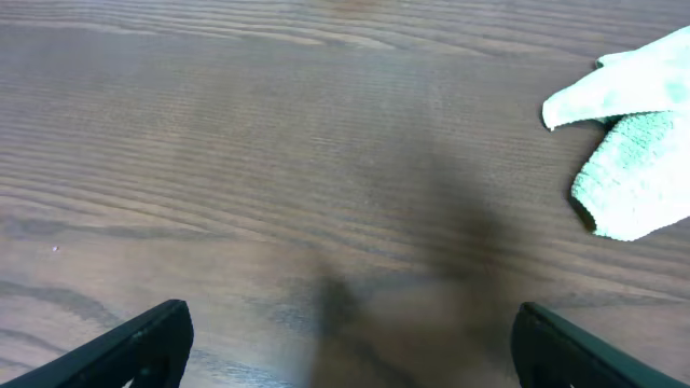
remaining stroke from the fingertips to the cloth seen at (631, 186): 11.0 cm
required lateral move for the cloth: right
